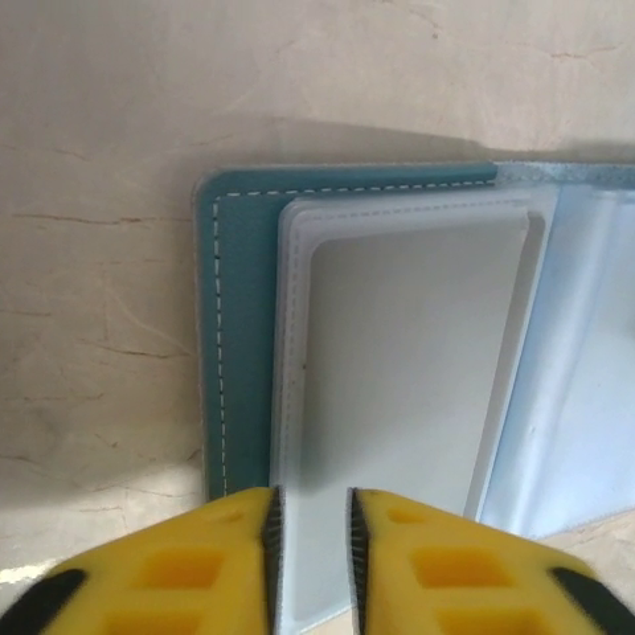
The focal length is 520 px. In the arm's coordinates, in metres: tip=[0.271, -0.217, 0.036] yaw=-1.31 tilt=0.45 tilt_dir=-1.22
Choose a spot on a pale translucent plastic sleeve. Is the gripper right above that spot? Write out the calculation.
Pale translucent plastic sleeve: at (291, 371)
Going straight down, the gripper lands at: (301, 492)
Error right in the image ≈ -0.002 m
Error up in the image ≈ 0.026 m
Image right, in the arm's axes = (cos(yaw), sin(yaw)) = (cos(-1.31), sin(-1.31)) = (0.258, -0.966)
Image up, in the arm's axes = (-sin(yaw), cos(yaw)) = (0.966, 0.258)
Move = error right * image right + error up * image up = -0.002 * (0.258, -0.966) + 0.026 * (0.966, 0.258) = (0.025, 0.009) m
New position = tip + move = (0.271, -0.217) + (0.025, 0.009) = (0.296, -0.208) m
Distance to move = sqrt(0.025^2 + 0.009^2) = 0.027 m
Lined up (within 0.02 m)? 0.027 >= 0.02, so no
